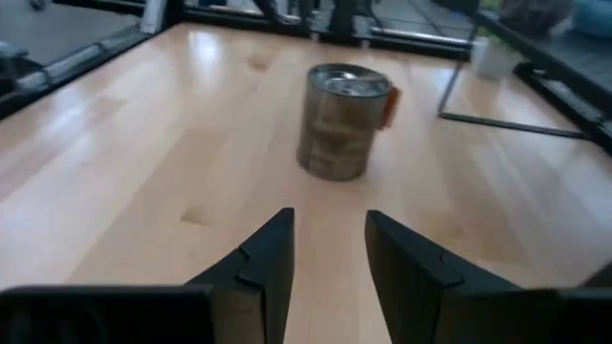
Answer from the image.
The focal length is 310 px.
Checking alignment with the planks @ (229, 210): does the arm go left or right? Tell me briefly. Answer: To grasp the planks @ (229, 210), the jaws have to slide left.
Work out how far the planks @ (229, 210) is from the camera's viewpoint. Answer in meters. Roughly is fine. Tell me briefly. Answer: The camera is separated from the planks @ (229, 210) by 0.26m.
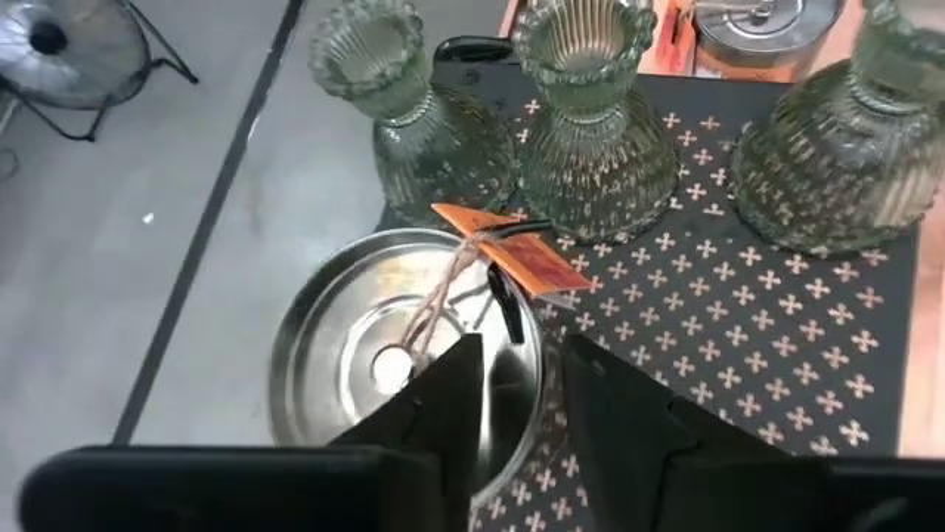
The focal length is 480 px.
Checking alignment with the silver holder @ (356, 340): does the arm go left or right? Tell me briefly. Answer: To grasp the silver holder @ (356, 340), the jaws have to slide left.
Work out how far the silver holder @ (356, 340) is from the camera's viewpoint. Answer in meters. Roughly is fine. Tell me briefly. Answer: The camera is separated from the silver holder @ (356, 340) by 0.12m.
